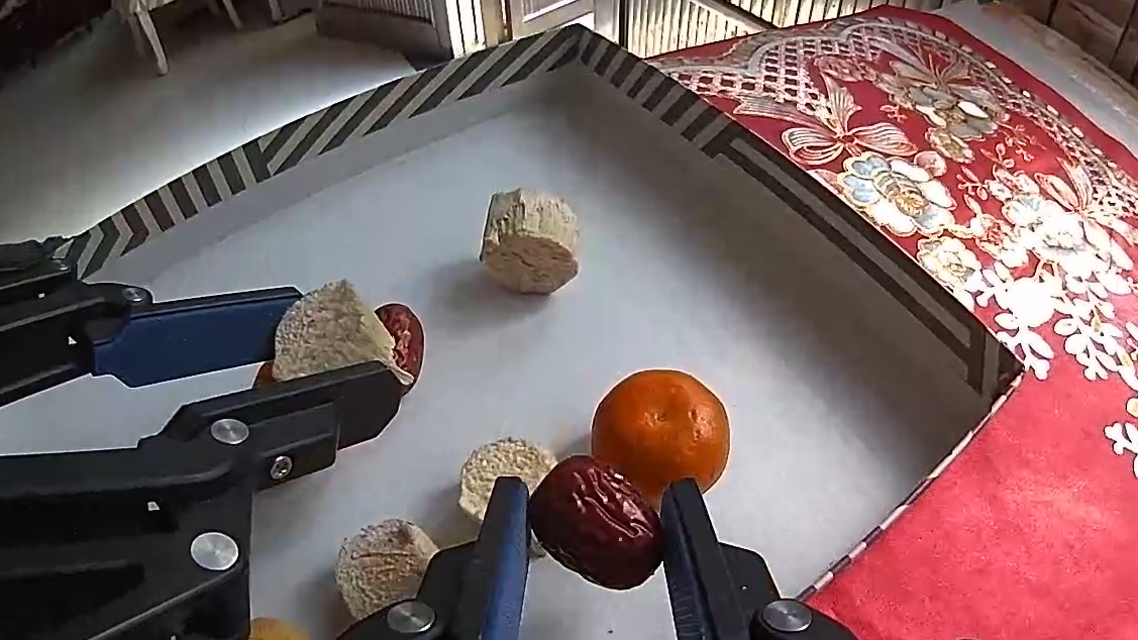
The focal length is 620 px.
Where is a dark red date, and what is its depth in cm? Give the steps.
Location: (594, 524)
Opposite edges: (543, 479), (654, 571)
Size in pixels = sqrt((654 - 543)^2 + (571 - 479)^2) = 144 px
True size: about 2.7 cm
Distance = focal length * true size / size in pixels = 620 * 2.7 / 144 = 11.6 cm
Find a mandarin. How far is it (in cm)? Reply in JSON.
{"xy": [658, 432], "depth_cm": 13.9}
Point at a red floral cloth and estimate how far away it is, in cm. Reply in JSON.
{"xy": [1032, 533], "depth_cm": 14.5}
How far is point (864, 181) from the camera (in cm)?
23.6
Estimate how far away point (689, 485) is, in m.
0.115
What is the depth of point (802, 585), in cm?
14.1
